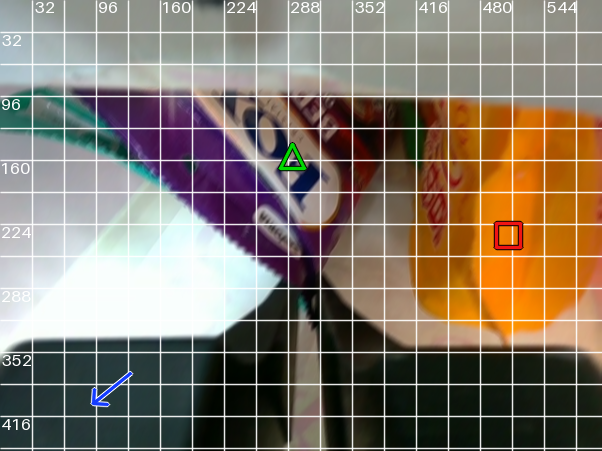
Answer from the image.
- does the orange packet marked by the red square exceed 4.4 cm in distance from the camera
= yep
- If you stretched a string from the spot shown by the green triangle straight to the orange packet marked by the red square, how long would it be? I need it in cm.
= 6.8
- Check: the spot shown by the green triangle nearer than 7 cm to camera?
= nope
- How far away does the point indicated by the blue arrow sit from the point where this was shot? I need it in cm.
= 3.1
